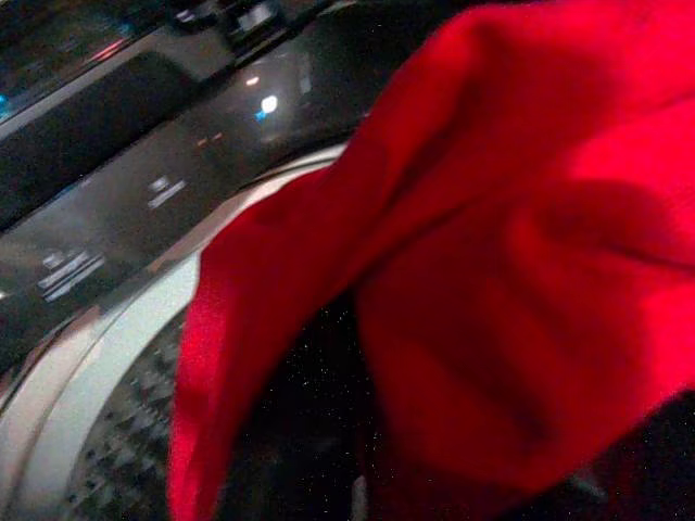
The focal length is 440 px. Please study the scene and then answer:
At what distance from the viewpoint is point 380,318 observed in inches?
2.72

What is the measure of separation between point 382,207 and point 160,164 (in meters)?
0.288

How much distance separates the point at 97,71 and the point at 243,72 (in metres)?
0.091

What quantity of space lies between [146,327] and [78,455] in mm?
114

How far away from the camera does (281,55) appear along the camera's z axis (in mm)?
307

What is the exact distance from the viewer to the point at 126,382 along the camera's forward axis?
1.311 ft

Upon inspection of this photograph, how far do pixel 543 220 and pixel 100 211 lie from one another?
12.45 inches

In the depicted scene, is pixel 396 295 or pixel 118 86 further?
pixel 118 86

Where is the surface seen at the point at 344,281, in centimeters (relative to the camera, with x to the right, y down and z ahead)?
(-0.1, 0.3, 6.8)

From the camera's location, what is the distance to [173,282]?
37.9cm

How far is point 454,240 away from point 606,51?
0.034 meters

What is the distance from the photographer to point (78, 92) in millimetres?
270

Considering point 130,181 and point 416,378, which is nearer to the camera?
point 416,378

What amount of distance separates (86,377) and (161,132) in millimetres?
216

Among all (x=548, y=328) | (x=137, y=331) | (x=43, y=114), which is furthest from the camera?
(x=137, y=331)

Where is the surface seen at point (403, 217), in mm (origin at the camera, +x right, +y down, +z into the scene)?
(8, -6, 65)

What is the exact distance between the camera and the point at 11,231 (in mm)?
281

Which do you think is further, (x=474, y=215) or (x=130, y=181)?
(x=130, y=181)

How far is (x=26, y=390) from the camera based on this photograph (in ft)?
1.094

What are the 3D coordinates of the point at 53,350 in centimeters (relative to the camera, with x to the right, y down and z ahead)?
(-23.2, 6.9, 34.1)

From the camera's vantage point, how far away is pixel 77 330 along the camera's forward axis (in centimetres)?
35.0

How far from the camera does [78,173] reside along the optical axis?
287 mm

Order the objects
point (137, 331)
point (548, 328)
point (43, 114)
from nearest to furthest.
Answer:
point (548, 328), point (43, 114), point (137, 331)
